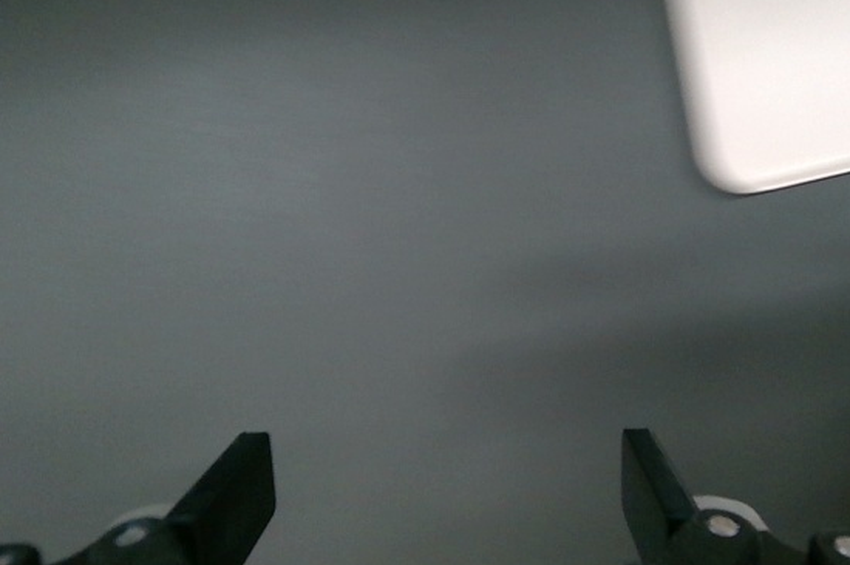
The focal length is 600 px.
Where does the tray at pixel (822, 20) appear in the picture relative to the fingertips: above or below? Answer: above
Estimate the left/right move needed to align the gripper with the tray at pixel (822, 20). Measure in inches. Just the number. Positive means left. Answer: -9.5
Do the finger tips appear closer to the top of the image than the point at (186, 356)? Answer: no
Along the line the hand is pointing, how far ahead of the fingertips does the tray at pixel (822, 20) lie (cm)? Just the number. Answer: 26.2
